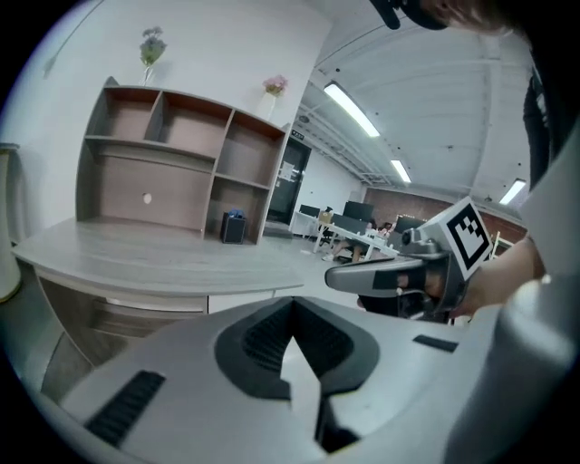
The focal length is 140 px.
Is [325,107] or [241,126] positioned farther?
[325,107]

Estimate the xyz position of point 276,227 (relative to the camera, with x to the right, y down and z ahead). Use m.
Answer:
(-0.312, -0.083, 3.146)

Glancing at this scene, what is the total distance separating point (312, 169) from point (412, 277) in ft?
11.117

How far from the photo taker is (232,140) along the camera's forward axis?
450 millimetres

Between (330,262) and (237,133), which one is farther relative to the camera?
(330,262)

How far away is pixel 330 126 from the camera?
1.903 meters

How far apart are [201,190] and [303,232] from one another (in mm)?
3101

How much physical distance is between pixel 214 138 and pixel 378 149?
9.769 feet

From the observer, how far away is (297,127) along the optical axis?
2.323 m

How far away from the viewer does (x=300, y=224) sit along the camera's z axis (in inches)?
133.18

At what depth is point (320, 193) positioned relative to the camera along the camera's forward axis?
11.154ft

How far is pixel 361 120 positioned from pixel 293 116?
1.340 metres

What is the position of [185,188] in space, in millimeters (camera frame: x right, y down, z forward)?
(-394, -164, 429)

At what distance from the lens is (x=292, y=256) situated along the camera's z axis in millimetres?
2155

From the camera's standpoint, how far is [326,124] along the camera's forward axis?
1.874 m

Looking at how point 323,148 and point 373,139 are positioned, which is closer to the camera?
point 373,139

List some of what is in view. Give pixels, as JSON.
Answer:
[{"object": "white wall", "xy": [227, 45]}]

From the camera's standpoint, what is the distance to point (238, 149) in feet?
1.553
